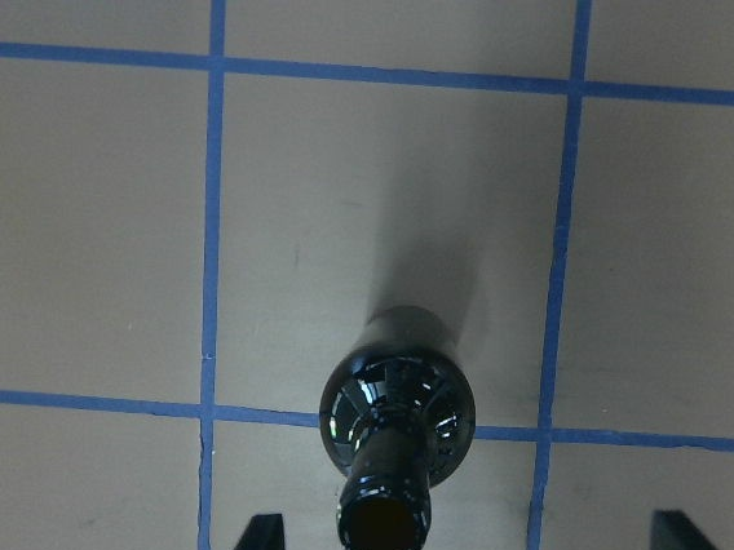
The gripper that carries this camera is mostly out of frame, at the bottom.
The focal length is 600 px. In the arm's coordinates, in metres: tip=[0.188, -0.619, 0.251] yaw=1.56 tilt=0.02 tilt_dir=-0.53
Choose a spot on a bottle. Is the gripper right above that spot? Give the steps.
Bottle: at (397, 399)
Going straight down, the gripper lands at: (448, 416)
Offset right in the picture ≈ -0.022 m
Offset up in the picture ≈ 0.009 m
Picture right, in the arm's axes = (cos(yaw), sin(yaw)) = (cos(1.56), sin(1.56)) = (0.011, 1.000)
Picture up, in the arm's axes = (-sin(yaw), cos(yaw)) = (-1.000, 0.011)
Move = offset right * picture right + offset up * picture up = -0.022 * (0.011, 1.000) + 0.009 * (-1.000, 0.011) = (-0.009, -0.022) m
New position = tip + move = (0.188, -0.619) + (-0.009, -0.022) = (0.179, -0.641) m
Distance to move = sqrt((-0.009)^2 + (-0.022)^2) = 0.024 m
Lined up (within 0.02 m)? 0.024 >= 0.02, so no
